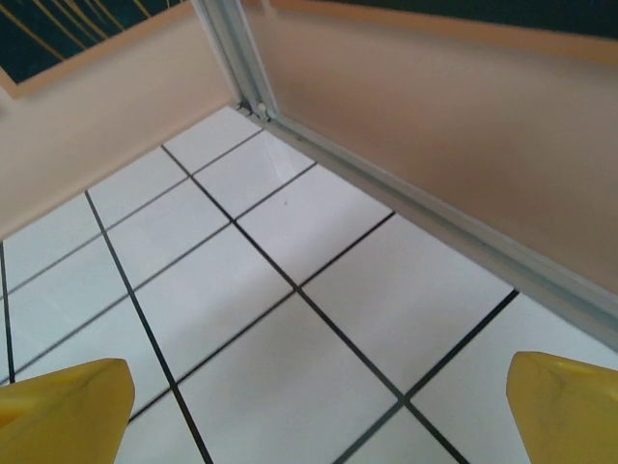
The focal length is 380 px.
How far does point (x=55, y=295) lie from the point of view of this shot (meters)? 0.329 m, roughly.
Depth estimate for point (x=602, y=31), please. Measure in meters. It's roughly 0.173 m from the lens.
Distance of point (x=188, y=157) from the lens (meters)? Roughly 0.425 m from the viewpoint.
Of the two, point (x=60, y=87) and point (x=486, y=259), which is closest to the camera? point (x=486, y=259)
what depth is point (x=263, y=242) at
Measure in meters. 0.306 m from the camera.
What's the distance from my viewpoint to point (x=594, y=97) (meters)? 0.186 m, roughly.
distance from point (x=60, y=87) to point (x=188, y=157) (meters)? Close to 0.156 m.
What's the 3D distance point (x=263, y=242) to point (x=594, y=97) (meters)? Looks like 0.226 m.
